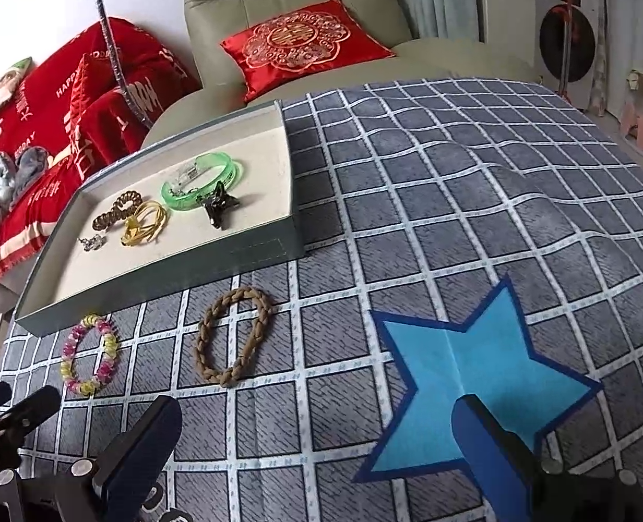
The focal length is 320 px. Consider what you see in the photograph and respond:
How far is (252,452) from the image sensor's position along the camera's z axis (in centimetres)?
13.2

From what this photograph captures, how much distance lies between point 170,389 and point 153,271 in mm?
77

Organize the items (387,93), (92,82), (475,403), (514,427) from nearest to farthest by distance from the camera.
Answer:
1. (475,403)
2. (514,427)
3. (387,93)
4. (92,82)

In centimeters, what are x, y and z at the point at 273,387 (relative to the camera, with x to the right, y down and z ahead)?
(-2.4, 6.4, 15.3)

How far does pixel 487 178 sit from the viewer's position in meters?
0.217

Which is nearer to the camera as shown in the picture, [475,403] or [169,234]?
[475,403]

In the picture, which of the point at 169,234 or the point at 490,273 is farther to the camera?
the point at 169,234

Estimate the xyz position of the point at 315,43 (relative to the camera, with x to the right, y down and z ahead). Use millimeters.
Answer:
(-13, -605, 734)

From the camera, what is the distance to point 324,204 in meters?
0.235

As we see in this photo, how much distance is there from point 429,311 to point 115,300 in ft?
0.709

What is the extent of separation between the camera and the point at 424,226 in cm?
20.3

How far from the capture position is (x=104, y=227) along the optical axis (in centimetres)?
27.9

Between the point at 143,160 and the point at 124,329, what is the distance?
0.230 meters

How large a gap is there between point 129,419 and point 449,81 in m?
0.498

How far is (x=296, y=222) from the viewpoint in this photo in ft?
0.612

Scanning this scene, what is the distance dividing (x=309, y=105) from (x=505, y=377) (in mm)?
362

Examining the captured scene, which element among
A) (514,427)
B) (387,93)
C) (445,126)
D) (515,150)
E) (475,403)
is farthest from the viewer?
(387,93)

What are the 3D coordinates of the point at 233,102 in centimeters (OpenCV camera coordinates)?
(-21.9, -41.3, 73.3)

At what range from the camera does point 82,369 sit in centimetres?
18.5

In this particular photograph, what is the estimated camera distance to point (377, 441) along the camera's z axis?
12.6 centimetres

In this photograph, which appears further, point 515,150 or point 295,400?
point 515,150

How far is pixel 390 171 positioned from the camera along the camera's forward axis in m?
0.249

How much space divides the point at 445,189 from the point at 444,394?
15.2cm
